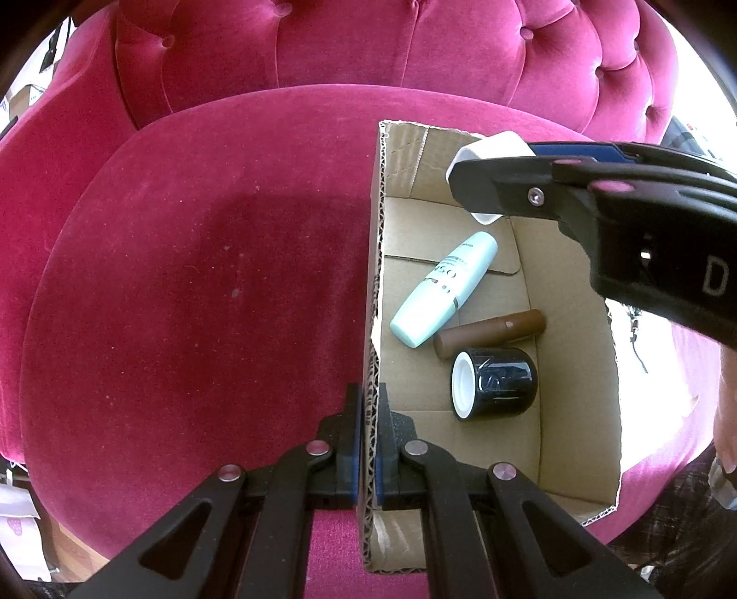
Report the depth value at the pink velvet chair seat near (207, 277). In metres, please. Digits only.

0.168

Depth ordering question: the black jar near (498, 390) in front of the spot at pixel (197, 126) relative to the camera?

yes

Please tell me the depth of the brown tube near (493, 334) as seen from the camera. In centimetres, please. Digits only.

14.6

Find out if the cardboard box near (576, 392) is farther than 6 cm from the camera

yes

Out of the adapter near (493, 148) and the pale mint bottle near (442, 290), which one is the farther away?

pale mint bottle

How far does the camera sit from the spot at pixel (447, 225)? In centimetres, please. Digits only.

18.4

